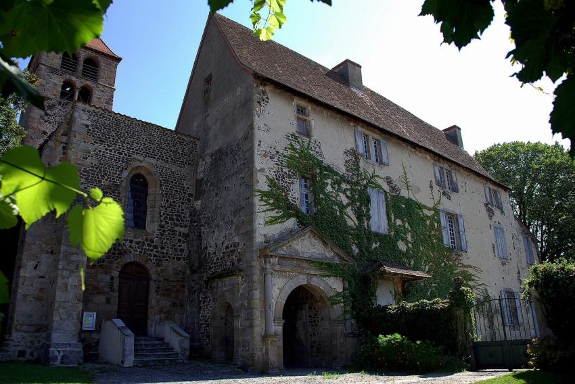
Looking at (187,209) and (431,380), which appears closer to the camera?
(431,380)

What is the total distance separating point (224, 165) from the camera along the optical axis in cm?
1495

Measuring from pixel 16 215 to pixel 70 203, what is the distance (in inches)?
5.1

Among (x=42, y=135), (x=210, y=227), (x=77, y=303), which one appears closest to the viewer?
(x=77, y=303)

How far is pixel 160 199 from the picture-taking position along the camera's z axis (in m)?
15.6

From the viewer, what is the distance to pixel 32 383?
8.02 meters

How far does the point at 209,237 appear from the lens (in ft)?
48.6

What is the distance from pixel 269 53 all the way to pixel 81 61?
12.2 metres

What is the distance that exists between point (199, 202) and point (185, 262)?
2.11m

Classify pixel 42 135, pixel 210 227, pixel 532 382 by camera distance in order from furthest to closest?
pixel 42 135 → pixel 210 227 → pixel 532 382

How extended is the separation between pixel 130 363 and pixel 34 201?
38.4 ft

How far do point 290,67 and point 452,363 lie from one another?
11.4 metres

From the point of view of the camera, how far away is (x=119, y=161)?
48.9 ft

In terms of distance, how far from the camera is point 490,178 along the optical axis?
23781mm

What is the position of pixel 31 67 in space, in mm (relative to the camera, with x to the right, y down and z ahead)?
(-13113, -6357, 23547)

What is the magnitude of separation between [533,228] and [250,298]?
88.3ft

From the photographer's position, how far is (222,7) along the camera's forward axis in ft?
5.17

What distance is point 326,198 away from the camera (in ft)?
48.8

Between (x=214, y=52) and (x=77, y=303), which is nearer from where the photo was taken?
(x=77, y=303)

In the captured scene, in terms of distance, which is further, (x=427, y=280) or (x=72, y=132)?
(x=427, y=280)

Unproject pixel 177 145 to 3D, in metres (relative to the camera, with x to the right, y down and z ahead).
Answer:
(-3.96, -1.69, 16.55)

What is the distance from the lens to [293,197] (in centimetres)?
1423

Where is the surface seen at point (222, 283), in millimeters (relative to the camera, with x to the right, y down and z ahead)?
(-1911, 2712, 13602)
